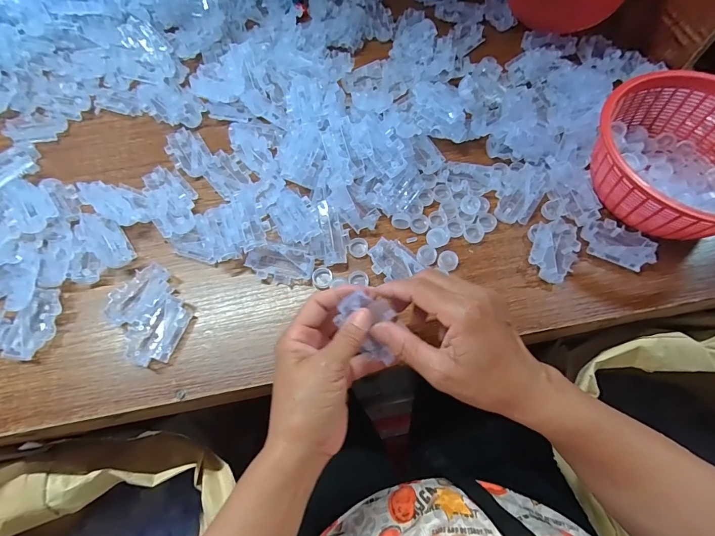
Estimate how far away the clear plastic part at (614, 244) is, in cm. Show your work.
Endpoints: (581, 229), (656, 259)
True size ≈ 8.4 cm
Size in the image = √((656 - 581)² + (259 - 229)²) = 81 px
Focal length ≈ 370 px
Depth = focal length · true size / size in the image = 370 · 8.4 / 81 = 38.4 cm
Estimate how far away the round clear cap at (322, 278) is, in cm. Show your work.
Endpoints: (322, 266), (322, 289)
True size ≈ 2.4 cm
Size in the image = 289 - 266 = 23 px
Depth = focal length · true size / size in the image = 370 · 2.4 / 23 = 38.6 cm
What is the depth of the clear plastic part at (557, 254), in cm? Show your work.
Endpoints: (557, 218), (557, 283)
True size ≈ 6.6 cm
Size in the image = 283 - 218 = 65 px
Depth = focal length · true size / size in the image = 370 · 6.6 / 65 = 37.6 cm
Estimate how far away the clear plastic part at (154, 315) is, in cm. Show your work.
Endpoints: (124, 283), (169, 360)
True size ≈ 8.7 cm
Size in the image = √((169 - 124)² + (360 - 283)²) = 89 px
Depth = focal length · true size / size in the image = 370 · 8.7 / 89 = 36.2 cm
